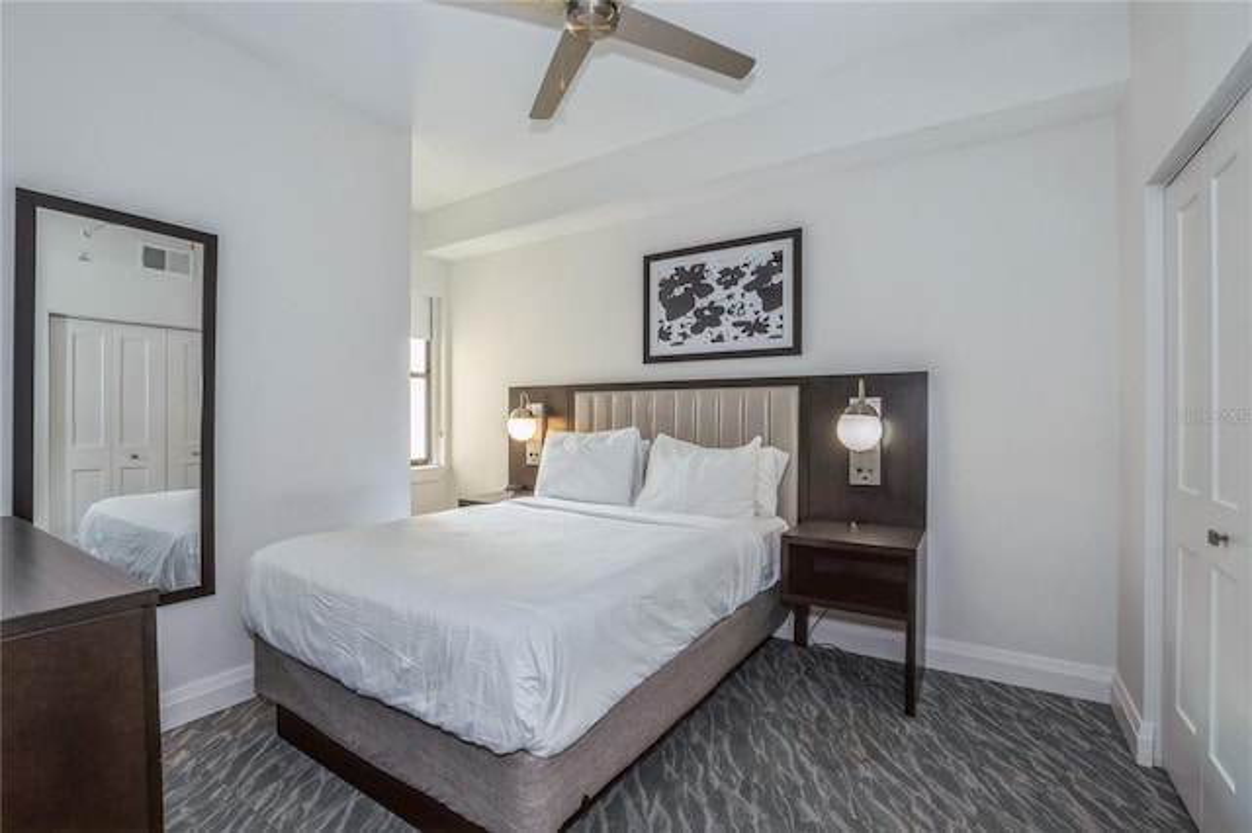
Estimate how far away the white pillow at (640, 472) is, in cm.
371.7
